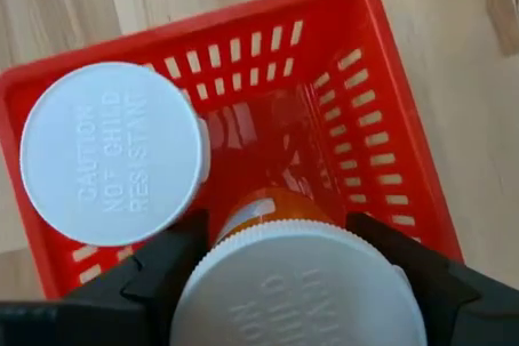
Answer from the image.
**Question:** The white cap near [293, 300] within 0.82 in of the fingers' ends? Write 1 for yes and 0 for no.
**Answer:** 0

